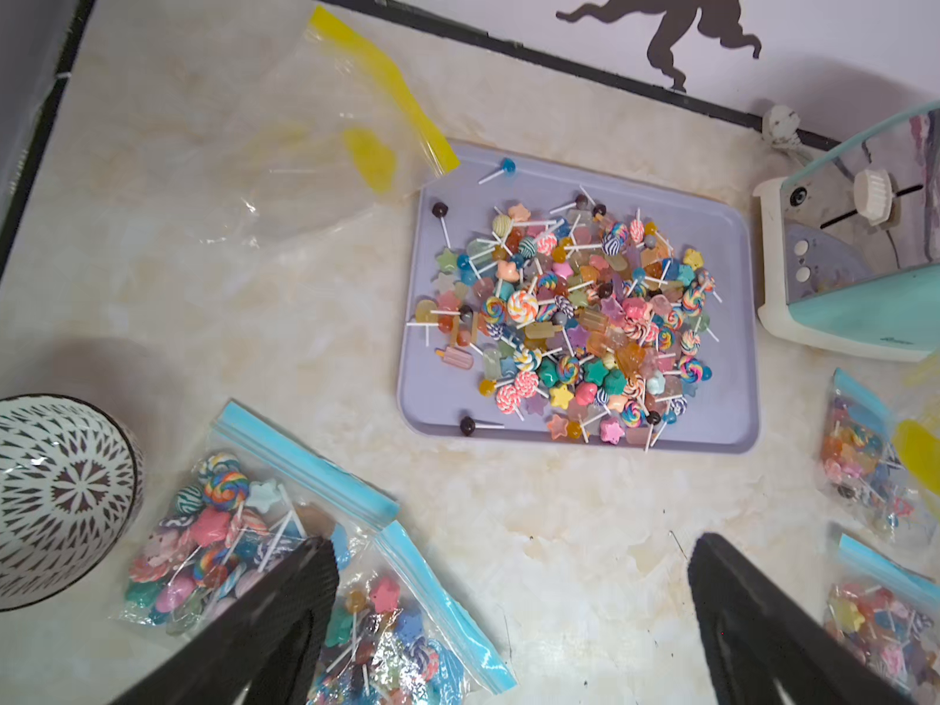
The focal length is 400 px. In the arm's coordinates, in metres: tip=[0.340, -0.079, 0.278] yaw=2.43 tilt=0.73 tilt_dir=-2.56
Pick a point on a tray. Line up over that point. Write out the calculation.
Tray: pixel (734, 341)
Going straight down, the gripper lands at: (436, 473)
Offset right in the picture ~ 0.318 m
Offset up in the picture ~ 0.124 m
Picture right, in the arm's axes = (cos(yaw), sin(yaw)) = (cos(2.43), sin(2.43)) = (-0.757, 0.653)
Picture up, in the arm's axes = (-sin(yaw), cos(yaw)) = (-0.653, -0.757)
Move = offset right * picture right + offset up * picture up = 0.318 * (-0.757, 0.653) + 0.124 * (-0.653, -0.757) = (-0.322, 0.114) m
Goal = tip + move = (0.340, -0.079) + (-0.322, 0.114) = (0.018, 0.035) m
Length of the move = sqrt((-0.322)**2 + 0.114**2) = 0.342 m
Lined up already (within 0.02 m)? 0.342 >= 0.02, so no
